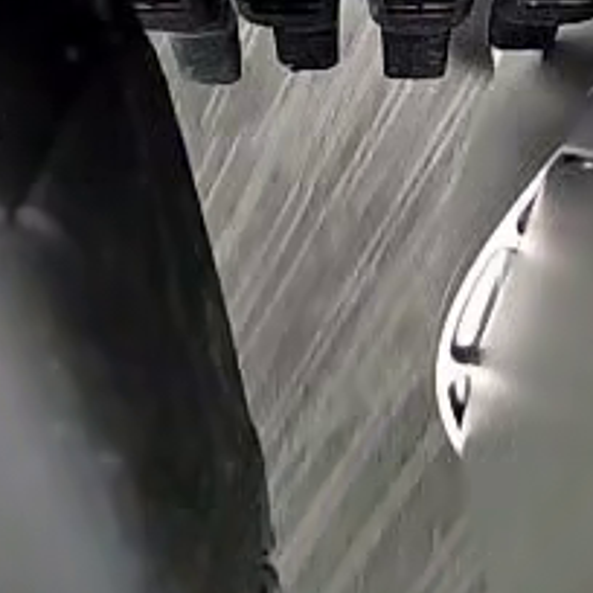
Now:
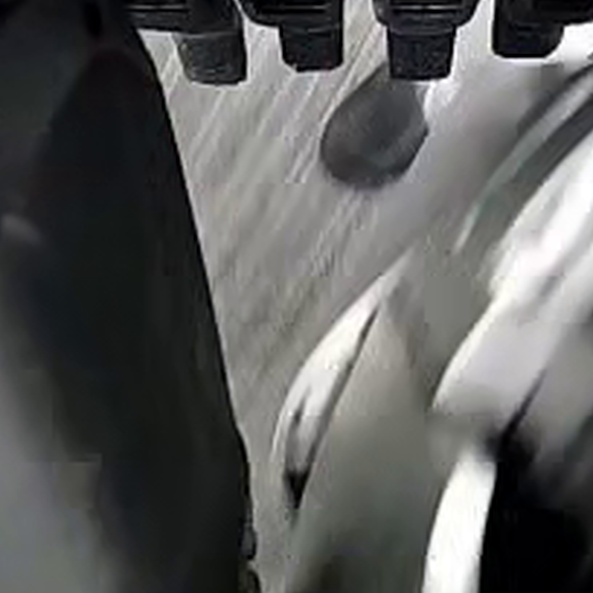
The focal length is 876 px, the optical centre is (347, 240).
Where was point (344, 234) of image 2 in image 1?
[463, 123]
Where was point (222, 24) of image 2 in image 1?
on the gripper
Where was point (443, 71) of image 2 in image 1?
on the gripper
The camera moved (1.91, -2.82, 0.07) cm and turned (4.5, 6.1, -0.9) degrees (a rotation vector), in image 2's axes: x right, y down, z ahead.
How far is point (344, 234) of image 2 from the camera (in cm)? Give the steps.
Match in image 1: (463, 123)
Lens distortion: small
Without the rotation = (463, 123) rotated by (-4.5, -6.1, 0.9) degrees = (370, 194)
Shift in y = 194 − 234 = -40 px
Pixels from centre = 194 − 240 = -46 px
Depth = (focal length × move down − pixels from centre × move ahead) / shift = (876 × (-2.82) − (-46) × 0.07) / (-40) = (-2470.32 − (-3.22)) / (-40) = -2467.1 / (-40) = 61.7 cm
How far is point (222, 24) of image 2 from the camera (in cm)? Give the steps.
Match in image 1: it moves with the camera, so can't triangulate
Depth by eye ≈ 11.7 cm
